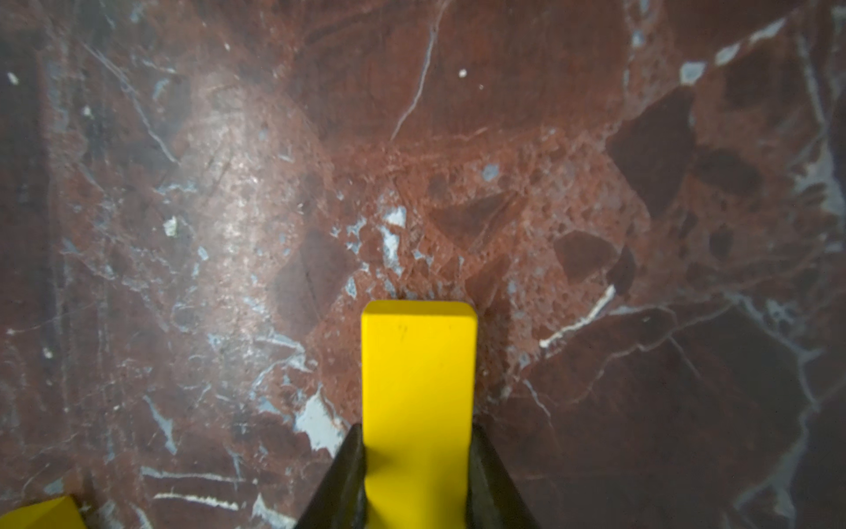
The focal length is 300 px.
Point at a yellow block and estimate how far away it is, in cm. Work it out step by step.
Position in the image: (418, 337)
Edges: (362, 414), (471, 414)
Size in the image = 471 - 362 = 109 px
Real size ≈ 2.9 cm
Depth = focal length × real size / size in the image = 300 × 2.9 / 109 = 8.0 cm
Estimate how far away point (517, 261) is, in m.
0.091
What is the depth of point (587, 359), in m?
0.093
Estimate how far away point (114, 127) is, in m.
0.093
